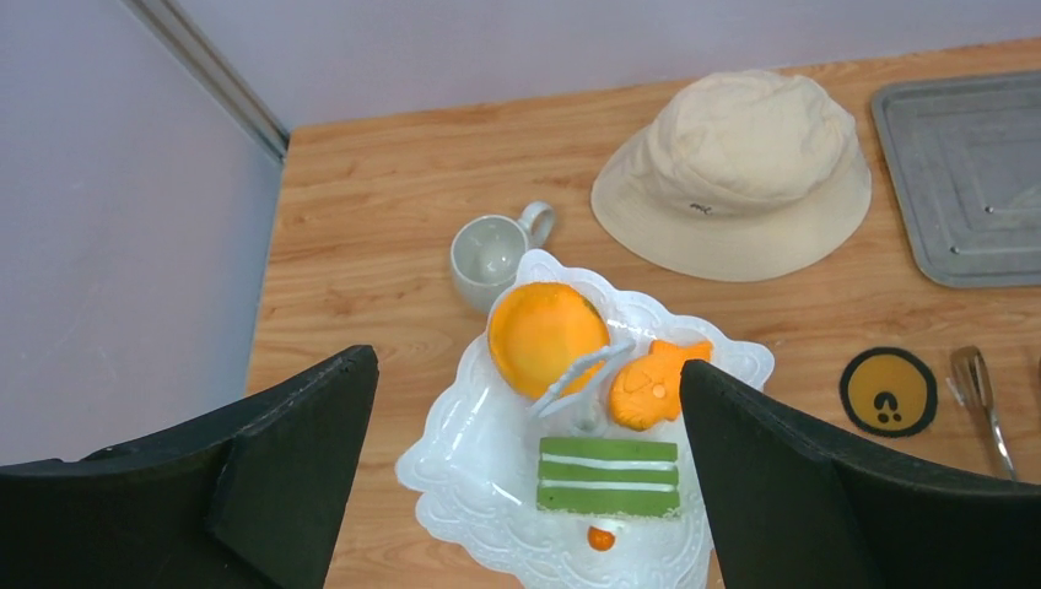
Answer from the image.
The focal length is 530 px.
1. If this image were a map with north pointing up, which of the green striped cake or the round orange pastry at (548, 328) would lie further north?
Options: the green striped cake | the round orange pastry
the round orange pastry
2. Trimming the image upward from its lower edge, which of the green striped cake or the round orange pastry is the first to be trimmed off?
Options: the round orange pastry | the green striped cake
the green striped cake
